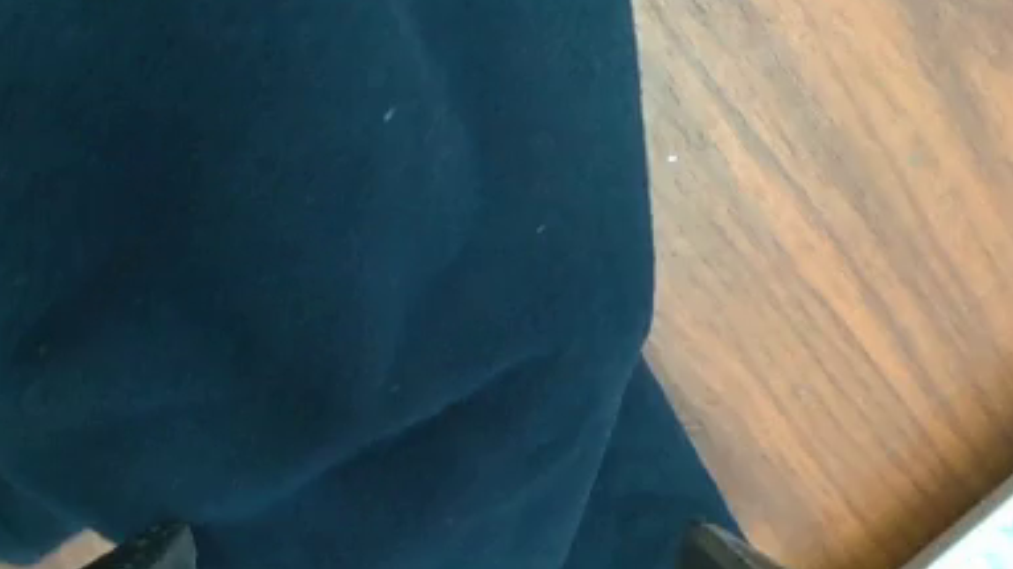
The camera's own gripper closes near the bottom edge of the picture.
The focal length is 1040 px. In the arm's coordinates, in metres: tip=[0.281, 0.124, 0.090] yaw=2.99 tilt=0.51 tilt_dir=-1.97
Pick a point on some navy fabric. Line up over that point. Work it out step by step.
Navy fabric: at (189, 107)
Going straight down, the gripper lands at: (408, 454)
Gap right in the image: about -0.031 m
Gap up in the image: about 0.059 m
Image right, in the arm's axes = (cos(yaw), sin(yaw)) = (cos(2.99), sin(2.99)) = (-0.989, 0.151)
Image up, in the arm's axes = (-sin(yaw), cos(yaw)) = (-0.151, -0.989)
Move = gap right * image right + gap up * image up = -0.031 * (-0.989, 0.151) + 0.059 * (-0.151, -0.989) = (0.022, -0.063) m
Target = tip + move = (0.281, 0.124) + (0.022, -0.063) = (0.303, 0.061) m
Length of the move = sqrt(0.022^2 + (-0.063)^2) = 0.067 m
Lined up before moving (within 0.02 m)? 0.067 >= 0.02, so no
